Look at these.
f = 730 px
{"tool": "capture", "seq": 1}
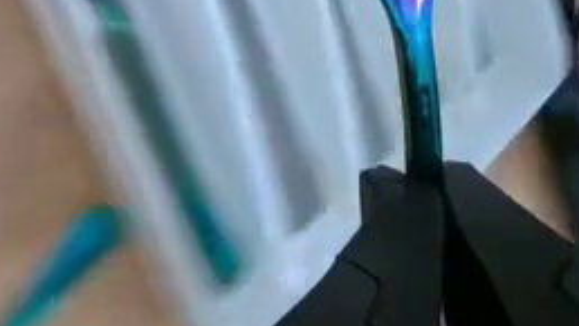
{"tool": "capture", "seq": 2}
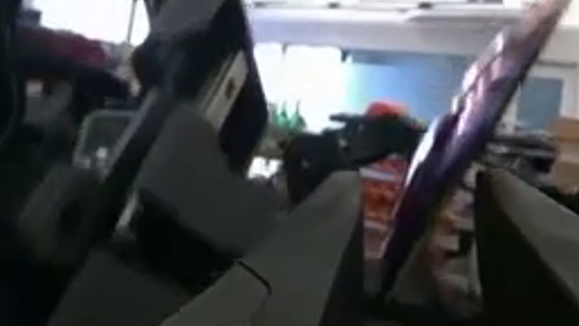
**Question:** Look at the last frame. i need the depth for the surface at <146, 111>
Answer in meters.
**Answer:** 0.164

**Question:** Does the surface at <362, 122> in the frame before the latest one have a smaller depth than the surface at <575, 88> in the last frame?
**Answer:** Yes.

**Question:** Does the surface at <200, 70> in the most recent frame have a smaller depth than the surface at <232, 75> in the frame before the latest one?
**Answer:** Yes.

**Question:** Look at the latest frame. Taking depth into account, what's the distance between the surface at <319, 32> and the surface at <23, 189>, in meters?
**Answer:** 4.958

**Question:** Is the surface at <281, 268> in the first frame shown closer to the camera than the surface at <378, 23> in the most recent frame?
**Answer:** Yes.

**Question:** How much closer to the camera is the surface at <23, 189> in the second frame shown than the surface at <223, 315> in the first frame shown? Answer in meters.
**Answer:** 0.162

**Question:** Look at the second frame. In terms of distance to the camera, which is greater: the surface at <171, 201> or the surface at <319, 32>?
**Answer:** surface at <319, 32>

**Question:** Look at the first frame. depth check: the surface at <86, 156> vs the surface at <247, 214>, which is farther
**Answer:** surface at <247, 214>

